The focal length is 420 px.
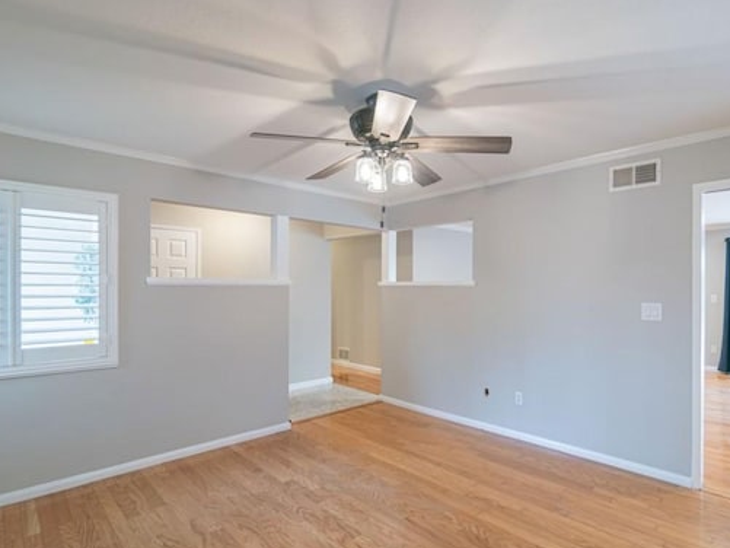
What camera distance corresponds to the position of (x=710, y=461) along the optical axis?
3264mm

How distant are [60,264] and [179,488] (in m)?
1.80

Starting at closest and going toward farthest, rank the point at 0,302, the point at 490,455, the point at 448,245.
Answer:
the point at 0,302 < the point at 490,455 < the point at 448,245

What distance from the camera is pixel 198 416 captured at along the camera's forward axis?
365 centimetres

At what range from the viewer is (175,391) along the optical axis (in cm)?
354

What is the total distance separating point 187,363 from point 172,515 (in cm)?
126

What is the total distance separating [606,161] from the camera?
129 inches

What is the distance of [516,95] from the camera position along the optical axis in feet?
7.43

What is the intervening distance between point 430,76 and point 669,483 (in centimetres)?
324

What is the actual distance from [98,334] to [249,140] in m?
1.83

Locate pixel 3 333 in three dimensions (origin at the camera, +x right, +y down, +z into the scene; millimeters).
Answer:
(-2365, 391, 2844)

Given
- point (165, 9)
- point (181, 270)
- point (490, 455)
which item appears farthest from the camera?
point (181, 270)

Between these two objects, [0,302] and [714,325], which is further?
[714,325]

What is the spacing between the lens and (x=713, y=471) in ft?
10.1

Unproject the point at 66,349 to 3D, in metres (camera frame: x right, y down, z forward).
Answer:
(-2.12, 0.54, 3.05)

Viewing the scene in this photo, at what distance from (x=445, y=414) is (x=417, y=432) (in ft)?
1.79

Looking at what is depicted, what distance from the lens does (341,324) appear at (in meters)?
7.51

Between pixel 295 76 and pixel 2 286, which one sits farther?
pixel 2 286

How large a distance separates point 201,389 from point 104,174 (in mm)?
1888

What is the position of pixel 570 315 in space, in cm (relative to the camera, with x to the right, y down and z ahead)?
(178, 36, 350)

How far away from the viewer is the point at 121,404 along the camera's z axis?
3.27 metres

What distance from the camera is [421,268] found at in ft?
20.6

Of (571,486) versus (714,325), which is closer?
(571,486)
